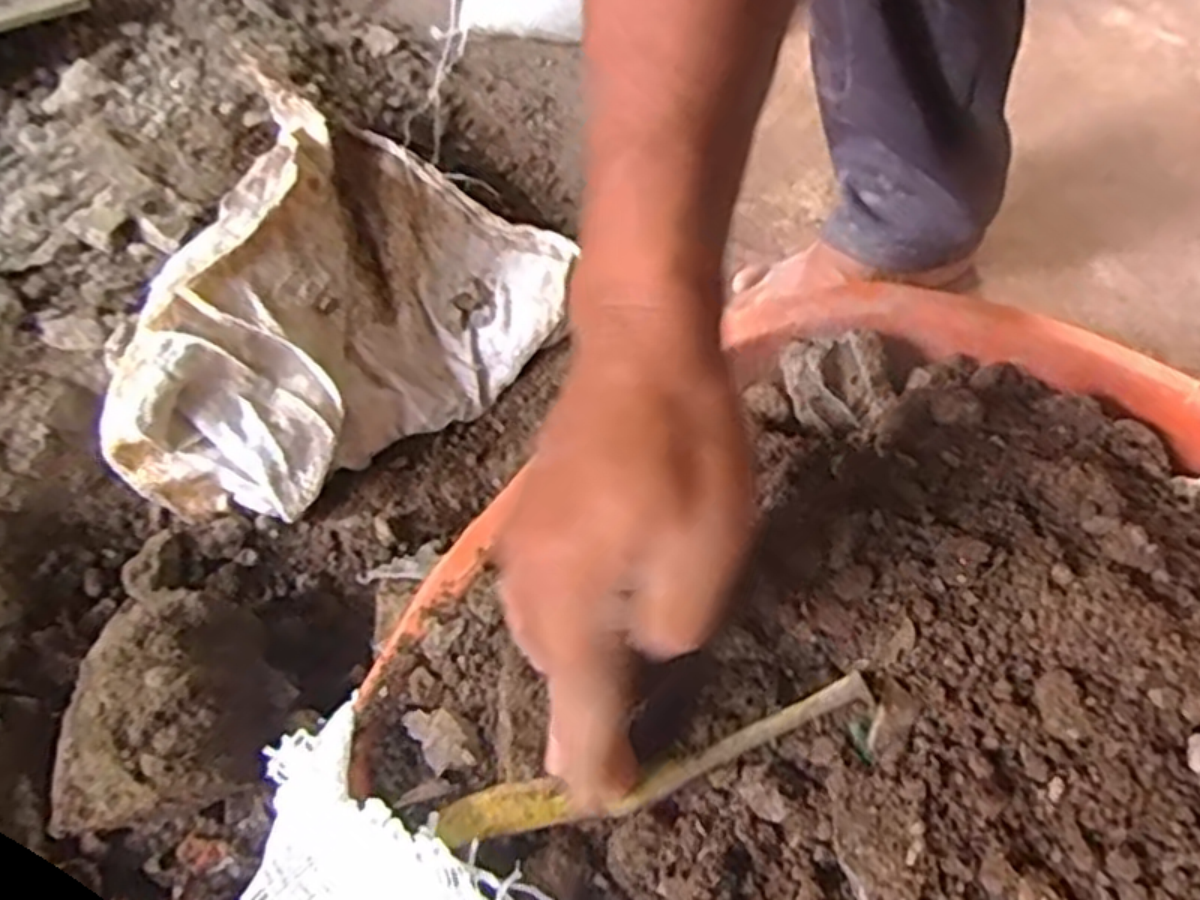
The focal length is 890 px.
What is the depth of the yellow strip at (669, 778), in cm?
31.0
